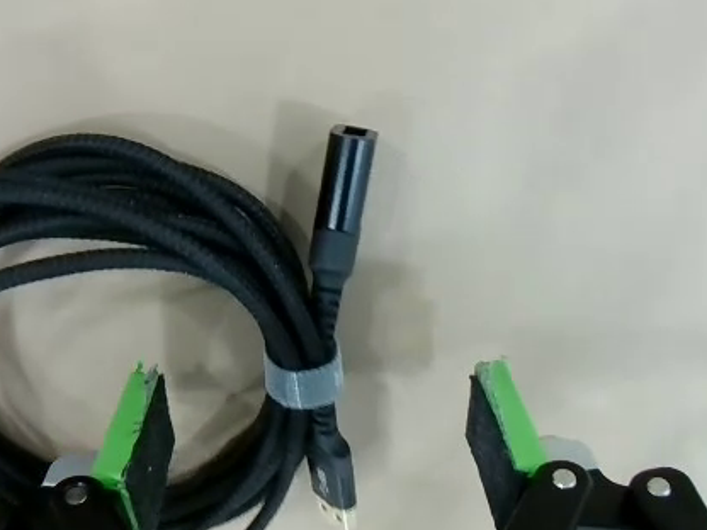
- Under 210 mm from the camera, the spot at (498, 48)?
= Yes
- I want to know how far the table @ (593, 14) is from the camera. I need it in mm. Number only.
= 148
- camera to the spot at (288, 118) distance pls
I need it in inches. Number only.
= 5.6
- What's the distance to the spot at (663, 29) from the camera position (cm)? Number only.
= 15.4
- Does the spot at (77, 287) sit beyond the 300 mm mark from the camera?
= No
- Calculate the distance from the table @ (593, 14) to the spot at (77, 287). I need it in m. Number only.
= 0.154
